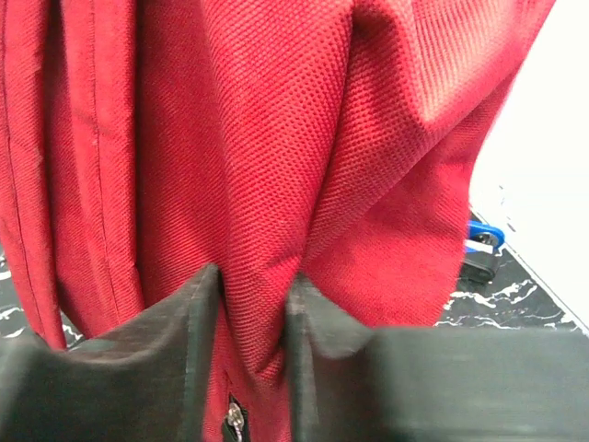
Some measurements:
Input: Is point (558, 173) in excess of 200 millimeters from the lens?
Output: Yes.
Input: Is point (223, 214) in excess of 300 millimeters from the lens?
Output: No.
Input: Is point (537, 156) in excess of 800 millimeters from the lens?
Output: No.
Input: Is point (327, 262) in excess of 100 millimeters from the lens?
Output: Yes.
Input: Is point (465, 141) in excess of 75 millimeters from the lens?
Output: Yes.
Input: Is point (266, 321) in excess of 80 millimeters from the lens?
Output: Yes.
